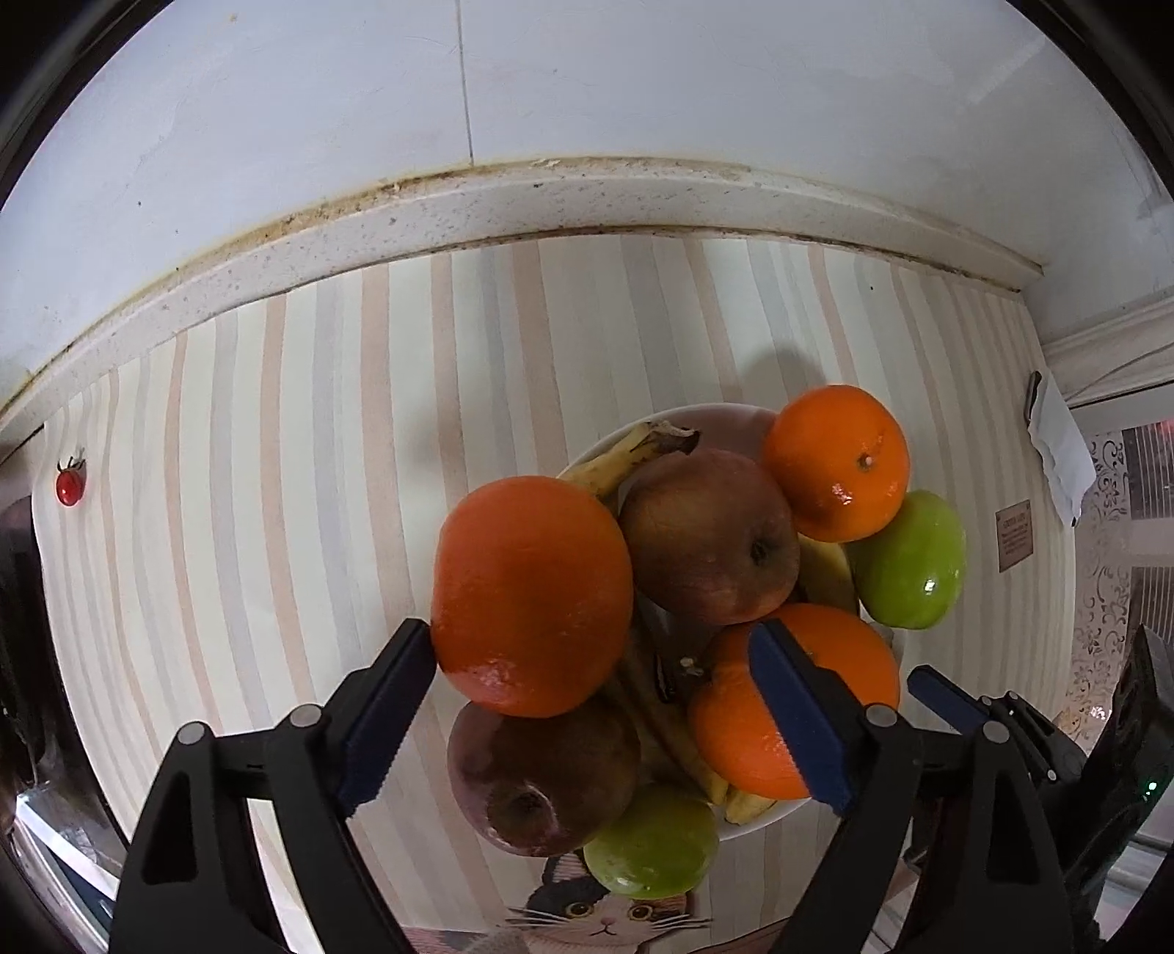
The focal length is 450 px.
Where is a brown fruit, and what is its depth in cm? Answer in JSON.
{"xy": [706, 528], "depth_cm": 13.1}
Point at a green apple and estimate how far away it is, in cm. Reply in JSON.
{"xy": [910, 568], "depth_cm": 14.8}
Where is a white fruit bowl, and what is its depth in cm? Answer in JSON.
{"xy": [735, 428], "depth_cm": 18.6}
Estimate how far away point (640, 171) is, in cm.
17.9
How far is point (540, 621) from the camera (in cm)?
9.9
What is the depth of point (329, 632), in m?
0.186
